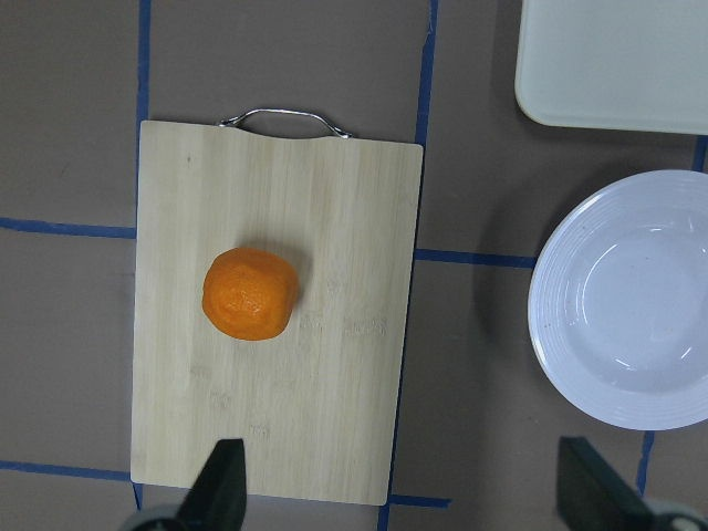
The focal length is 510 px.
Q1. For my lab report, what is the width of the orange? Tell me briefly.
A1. Best guess: 71 mm.

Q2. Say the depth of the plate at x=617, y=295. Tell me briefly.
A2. It's 453 mm away.

